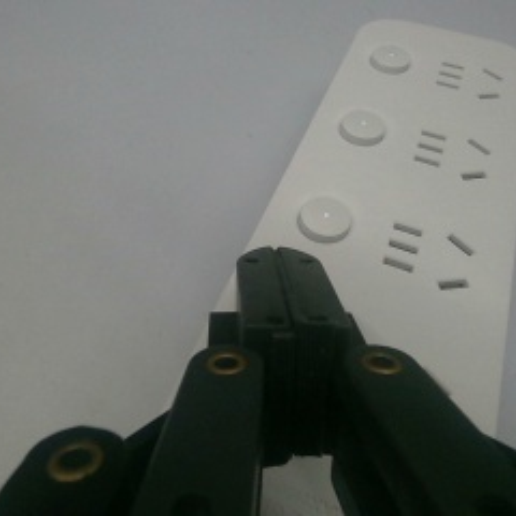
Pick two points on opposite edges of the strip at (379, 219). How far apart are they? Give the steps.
Physical span ≈ 7.3 cm
Opposite edges: (267, 208), (515, 234)
Span in pixels = √((515 − 267)² + (234 − 208)²) = 249 px
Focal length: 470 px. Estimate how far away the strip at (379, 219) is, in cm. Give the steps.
Depth = focal length × physical span ÷ span in pixels = 470 × 7.3 ÷ 249 = 13.8 cm
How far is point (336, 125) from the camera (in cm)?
16.3
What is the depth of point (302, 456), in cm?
8.1
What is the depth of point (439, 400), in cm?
6.2
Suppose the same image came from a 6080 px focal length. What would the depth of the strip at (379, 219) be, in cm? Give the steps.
Depth = focal length × physical span ÷ span in pixels = 6080 × 7.3 ÷ 249 = 178.2 cm
